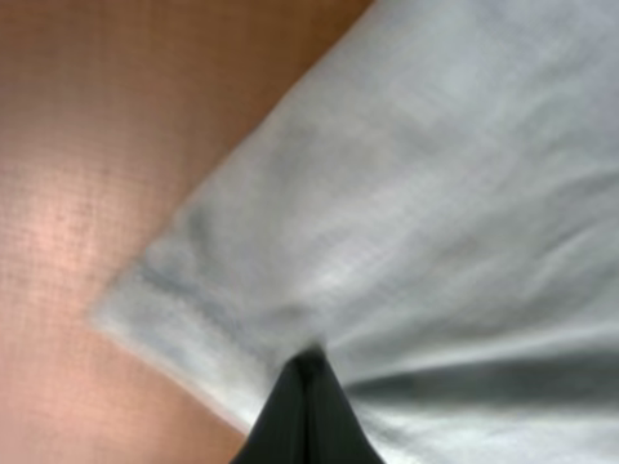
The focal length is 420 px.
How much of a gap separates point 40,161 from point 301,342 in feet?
0.224

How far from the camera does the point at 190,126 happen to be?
79 millimetres

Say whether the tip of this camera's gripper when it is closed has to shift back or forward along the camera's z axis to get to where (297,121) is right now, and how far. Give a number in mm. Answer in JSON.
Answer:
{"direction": "back", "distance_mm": 19}

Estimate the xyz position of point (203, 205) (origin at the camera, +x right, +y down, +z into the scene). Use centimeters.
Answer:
(-2.2, -0.5, 8.6)

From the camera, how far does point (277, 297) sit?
93 millimetres

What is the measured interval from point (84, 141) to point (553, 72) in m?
0.088

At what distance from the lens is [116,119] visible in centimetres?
8.1

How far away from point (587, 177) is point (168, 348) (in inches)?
3.87

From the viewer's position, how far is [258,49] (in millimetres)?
72

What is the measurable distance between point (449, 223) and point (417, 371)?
3.9cm

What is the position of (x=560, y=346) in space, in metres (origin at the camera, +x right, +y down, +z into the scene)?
(0.057, 0.026, 0.094)

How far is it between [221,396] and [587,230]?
3.64 inches

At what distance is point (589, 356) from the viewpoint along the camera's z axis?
0.094 metres

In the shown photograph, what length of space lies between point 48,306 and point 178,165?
0.177ft

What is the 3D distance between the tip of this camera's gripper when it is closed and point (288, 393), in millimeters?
21

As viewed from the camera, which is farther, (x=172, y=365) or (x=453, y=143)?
(x=172, y=365)

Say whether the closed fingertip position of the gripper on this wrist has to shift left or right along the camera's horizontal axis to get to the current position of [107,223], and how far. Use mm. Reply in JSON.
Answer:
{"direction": "left", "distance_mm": 43}

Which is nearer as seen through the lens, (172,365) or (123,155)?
(123,155)

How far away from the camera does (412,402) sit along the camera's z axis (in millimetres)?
104

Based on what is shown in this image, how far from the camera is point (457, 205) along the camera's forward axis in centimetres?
8.2

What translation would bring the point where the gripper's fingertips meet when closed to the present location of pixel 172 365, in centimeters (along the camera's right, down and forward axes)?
(-3.4, 0.0, 1.0)

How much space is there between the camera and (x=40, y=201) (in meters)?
0.091

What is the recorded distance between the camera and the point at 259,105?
0.076 meters

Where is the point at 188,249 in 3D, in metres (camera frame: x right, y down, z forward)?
(-0.026, 0.004, 0.090)
